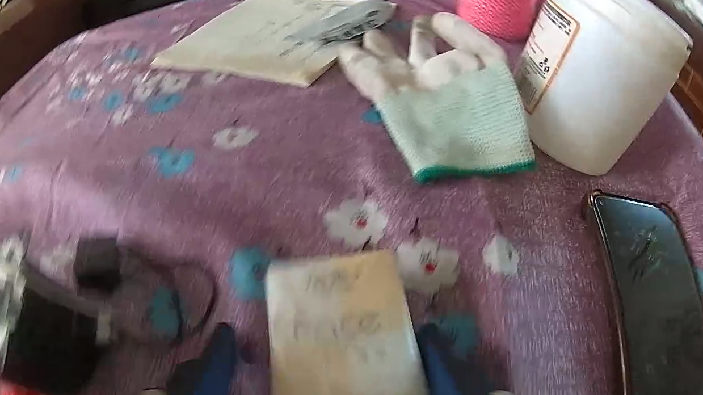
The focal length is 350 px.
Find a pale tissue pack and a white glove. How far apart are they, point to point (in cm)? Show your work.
Pale tissue pack: at (347, 377), depth ≈ 10.1 cm
White glove: at (375, 70), depth ≈ 19.9 cm
Gap in the image plane ≈ 15.0 cm
Depth gap = 19.9 − 10.1 = 9.8 cm
Distance = √(gap in the image plane² + depth gap²) = √(15.0² + 9.8²) = 17.9 cm
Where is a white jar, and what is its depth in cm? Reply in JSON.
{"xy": [606, 80], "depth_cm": 11.2}
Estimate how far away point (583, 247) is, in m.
0.13
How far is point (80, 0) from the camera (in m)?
1.06
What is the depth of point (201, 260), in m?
0.15
